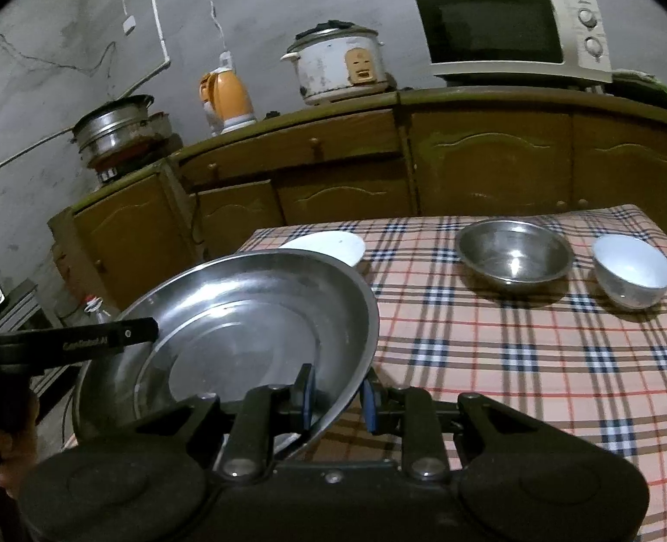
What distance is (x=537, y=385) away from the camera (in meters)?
0.25

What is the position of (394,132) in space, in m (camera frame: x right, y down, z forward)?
(0.131, -0.305, 0.654)

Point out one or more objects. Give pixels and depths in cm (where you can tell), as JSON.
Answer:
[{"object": "small white ceramic bowl", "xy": [633, 270]}, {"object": "smaller round steel bowl", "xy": [514, 253], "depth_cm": 41.7}]

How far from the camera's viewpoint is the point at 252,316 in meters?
0.22

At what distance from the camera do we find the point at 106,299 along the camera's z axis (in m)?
1.03

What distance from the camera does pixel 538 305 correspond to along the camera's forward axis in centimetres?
33.8

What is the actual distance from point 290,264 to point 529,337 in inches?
10.52

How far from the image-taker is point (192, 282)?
236 mm

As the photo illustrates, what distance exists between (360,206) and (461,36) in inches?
20.00

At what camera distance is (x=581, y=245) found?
41.3 cm

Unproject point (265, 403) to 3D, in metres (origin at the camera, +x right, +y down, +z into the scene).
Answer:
(-0.019, 0.036, 0.081)

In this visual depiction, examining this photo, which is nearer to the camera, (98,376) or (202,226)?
(98,376)

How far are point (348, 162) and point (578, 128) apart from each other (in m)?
0.55

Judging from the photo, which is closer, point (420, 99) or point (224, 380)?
point (224, 380)

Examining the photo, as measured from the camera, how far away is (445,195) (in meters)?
0.70

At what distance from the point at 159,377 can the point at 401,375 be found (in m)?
0.22

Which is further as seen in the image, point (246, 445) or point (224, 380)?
point (224, 380)

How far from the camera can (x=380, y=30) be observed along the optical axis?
914mm
